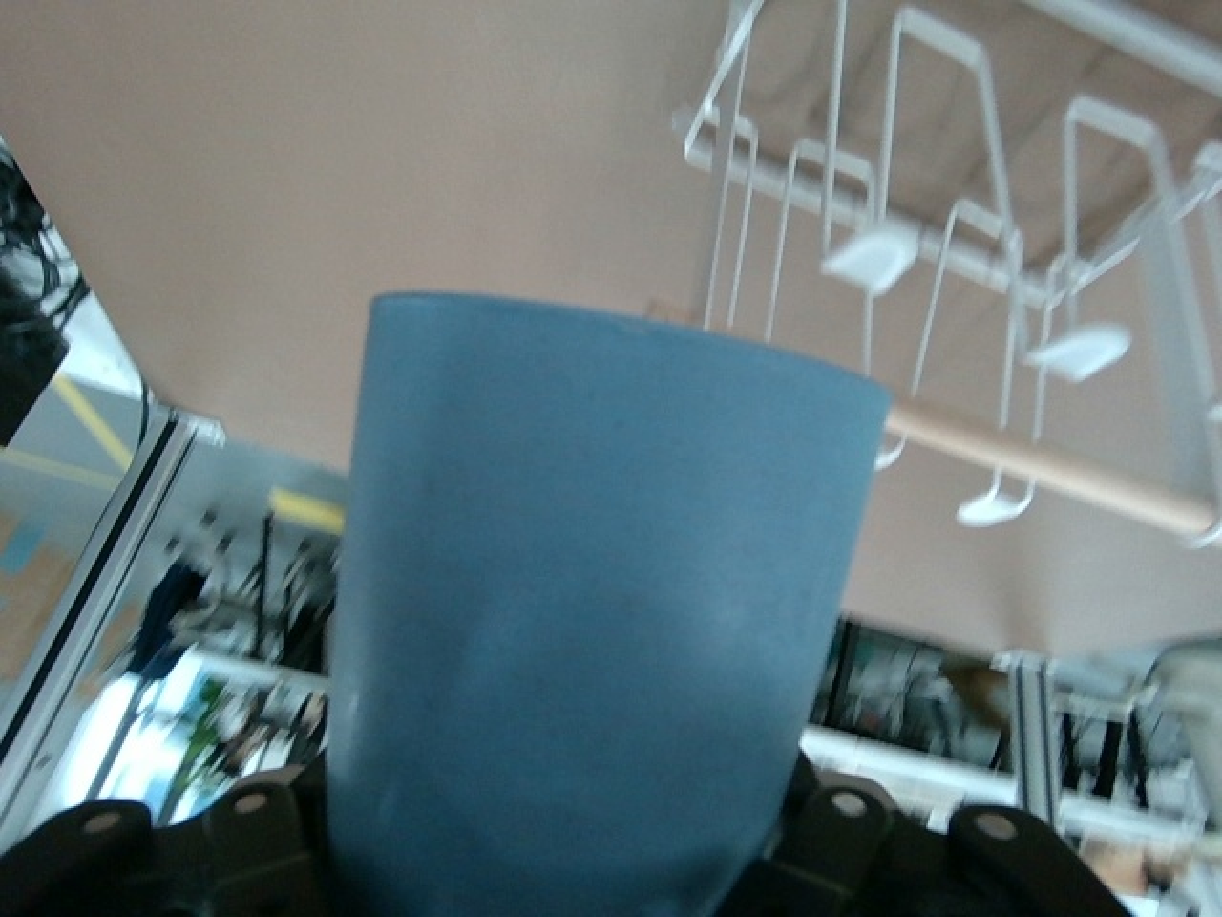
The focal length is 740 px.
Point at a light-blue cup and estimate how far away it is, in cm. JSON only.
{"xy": [604, 514], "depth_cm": 9.3}
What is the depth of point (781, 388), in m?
0.094
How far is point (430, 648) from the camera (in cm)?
9.9
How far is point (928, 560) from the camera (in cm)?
79.0
